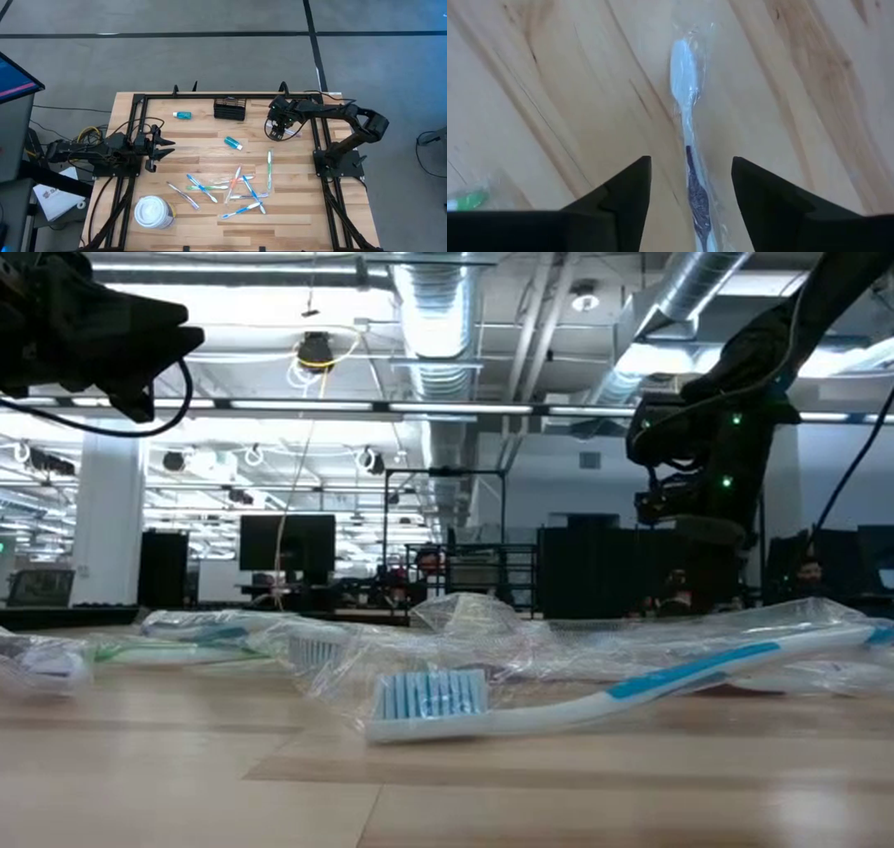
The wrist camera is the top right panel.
| the wrapped purple-and-white toothbrush at [690, 140] fingertip range | 26 mm |
